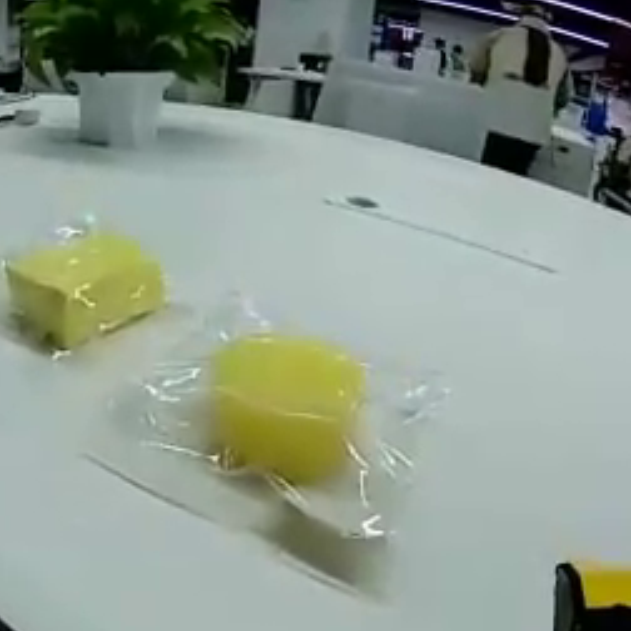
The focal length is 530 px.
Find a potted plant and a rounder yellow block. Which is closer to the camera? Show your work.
Potted plant: pixel (121, 31), depth ≈ 67.8 cm
Rounder yellow block: pixel (286, 394), depth ≈ 23.8 cm
Comparison: 23.8 < 67.8
Closer: rounder yellow block
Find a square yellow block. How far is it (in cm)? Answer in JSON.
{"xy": [76, 289], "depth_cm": 30.9}
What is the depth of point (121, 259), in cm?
34.2
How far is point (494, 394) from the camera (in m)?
0.317
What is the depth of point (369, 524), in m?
0.226
